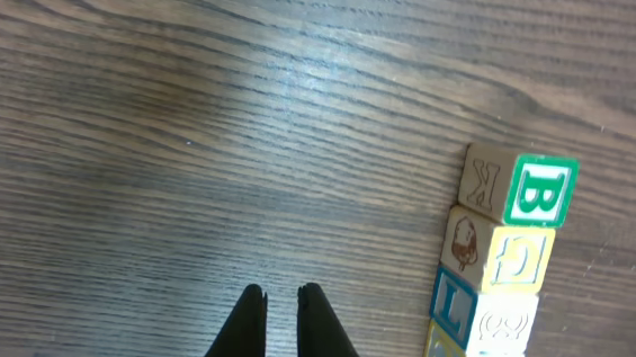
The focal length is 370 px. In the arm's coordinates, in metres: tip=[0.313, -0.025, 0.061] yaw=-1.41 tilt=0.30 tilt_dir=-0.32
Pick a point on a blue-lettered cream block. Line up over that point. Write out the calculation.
Blue-lettered cream block: at (486, 320)
Going straight down, the gripper lands at: (252, 220)
Gap right in the picture ≈ 0.100 m
Gap up in the picture ≈ -0.040 m
Picture right, in the arm's axes = (cos(yaw), sin(yaw)) = (cos(-1.41), sin(-1.41)) = (0.160, -0.987)
Picture up, in the arm's axes = (-sin(yaw), cos(yaw)) = (0.987, 0.160)
Move = gap right * picture right + gap up * picture up = 0.100 * (0.160, -0.987) + (-0.040) * (0.987, 0.160) = (-0.023, -0.105) m
Target = tip + move = (0.313, -0.025) + (-0.023, -0.105) = (0.290, -0.130) m
Length of the move = sqrt((-0.023)^2 + (-0.105)^2) = 0.107 m
Already lined up (within 0.02 m)? 0.107 >= 0.02, so no
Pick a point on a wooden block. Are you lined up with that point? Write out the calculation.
Wooden block: at (517, 185)
Going straight down, the gripper lands at: (252, 220)
Gap right in the picture ≈ 0.104 m
Gap up in the picture ≈ 0.021 m
Picture right, in the arm's axes = (cos(yaw), sin(yaw)) = (cos(-1.41), sin(-1.41)) = (0.160, -0.987)
Picture up, in the arm's axes = (-sin(yaw), cos(yaw)) = (0.987, 0.160)
Move = gap right * picture right + gap up * picture up = 0.104 * (0.160, -0.987) + 0.021 * (0.987, 0.160) = (0.037, -0.099) m
Target = tip + move = (0.313, -0.025) + (0.037, -0.099) = (0.350, -0.124) m
Length of the move = sqrt(0.037^2 + (-0.099)^2) = 0.106 m
Lined up (within 0.02 m)? 0.106 >= 0.02, so no
